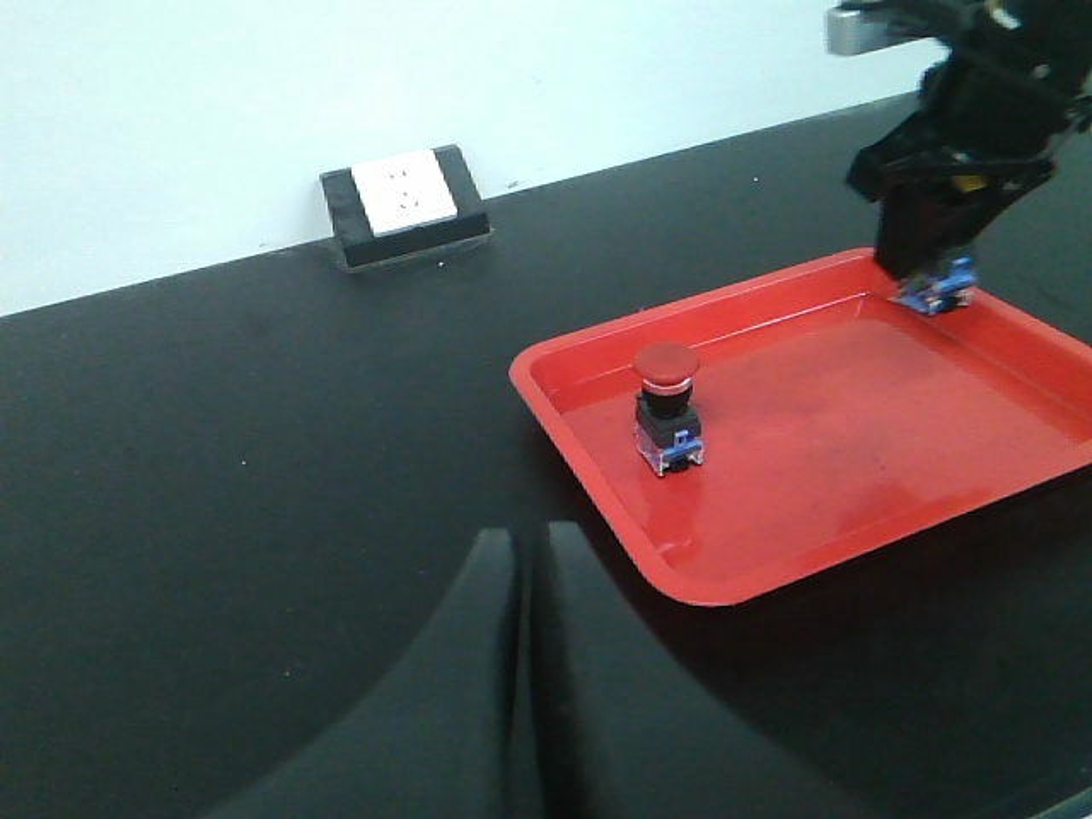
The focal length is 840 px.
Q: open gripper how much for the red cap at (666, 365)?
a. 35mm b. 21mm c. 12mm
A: a
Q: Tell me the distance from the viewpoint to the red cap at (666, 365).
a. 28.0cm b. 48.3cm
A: b
